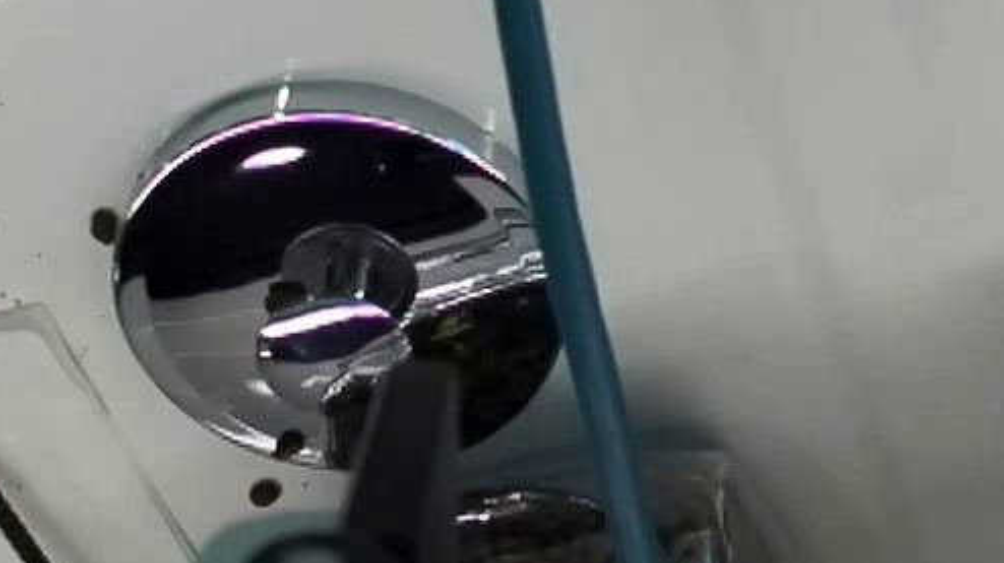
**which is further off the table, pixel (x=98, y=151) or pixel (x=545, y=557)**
pixel (x=545, y=557)

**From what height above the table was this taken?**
about 35.2 cm

